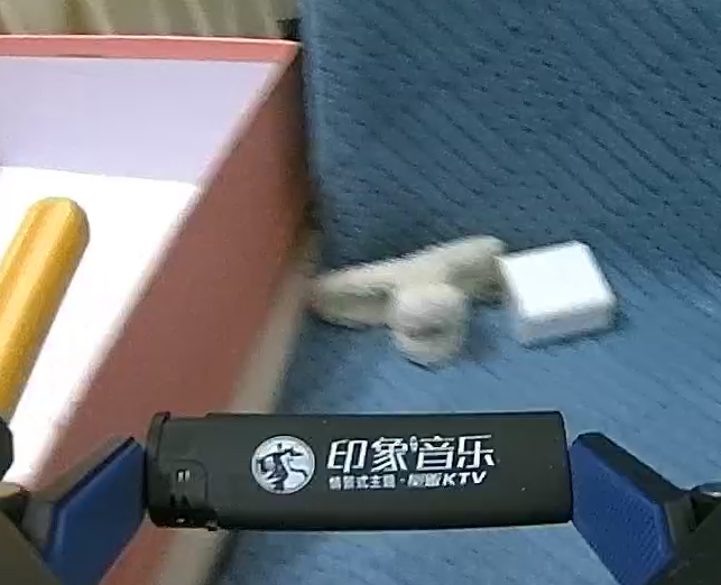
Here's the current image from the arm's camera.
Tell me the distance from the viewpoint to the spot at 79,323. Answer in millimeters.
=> 494 mm.
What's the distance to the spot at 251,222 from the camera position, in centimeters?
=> 44.6 cm.
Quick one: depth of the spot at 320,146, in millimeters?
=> 457 mm.
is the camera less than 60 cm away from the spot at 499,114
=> Yes.
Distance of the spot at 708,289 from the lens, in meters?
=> 0.478 m.
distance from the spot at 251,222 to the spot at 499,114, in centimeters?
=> 14.7 cm.
